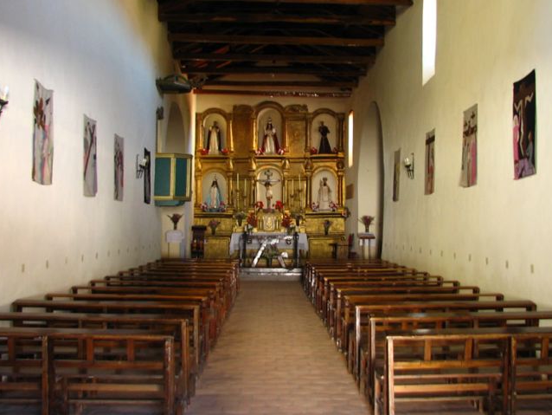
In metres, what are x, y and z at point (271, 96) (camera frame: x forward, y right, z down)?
(19.73, -0.17, -4.00)

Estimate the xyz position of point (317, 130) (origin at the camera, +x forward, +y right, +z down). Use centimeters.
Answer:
(2003, 154, -282)

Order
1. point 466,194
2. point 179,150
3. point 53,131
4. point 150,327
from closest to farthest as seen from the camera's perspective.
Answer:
point 150,327 < point 53,131 < point 466,194 < point 179,150

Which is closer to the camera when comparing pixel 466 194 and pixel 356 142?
pixel 466 194

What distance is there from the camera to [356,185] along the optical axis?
56.3ft

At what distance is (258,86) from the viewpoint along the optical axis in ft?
62.3

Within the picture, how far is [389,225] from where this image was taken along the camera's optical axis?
1333 cm

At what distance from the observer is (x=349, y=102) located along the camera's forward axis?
19.5 metres

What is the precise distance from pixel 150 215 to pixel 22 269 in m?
7.04

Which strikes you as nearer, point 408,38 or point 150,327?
point 150,327

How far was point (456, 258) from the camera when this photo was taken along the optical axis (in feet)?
27.7

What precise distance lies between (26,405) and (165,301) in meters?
1.75

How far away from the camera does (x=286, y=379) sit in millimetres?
5135

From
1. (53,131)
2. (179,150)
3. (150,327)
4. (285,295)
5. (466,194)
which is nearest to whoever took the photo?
(150,327)

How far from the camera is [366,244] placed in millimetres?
16122

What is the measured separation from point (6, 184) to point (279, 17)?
356 inches

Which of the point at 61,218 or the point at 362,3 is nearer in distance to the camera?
the point at 61,218

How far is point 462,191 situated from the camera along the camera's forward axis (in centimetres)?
819

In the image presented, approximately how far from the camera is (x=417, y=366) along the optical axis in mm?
3686

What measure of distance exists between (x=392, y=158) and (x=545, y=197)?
758 cm

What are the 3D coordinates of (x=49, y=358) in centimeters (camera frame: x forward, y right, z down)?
(355, -147, 98)

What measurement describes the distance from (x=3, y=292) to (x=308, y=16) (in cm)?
978

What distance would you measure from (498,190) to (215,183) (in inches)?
532
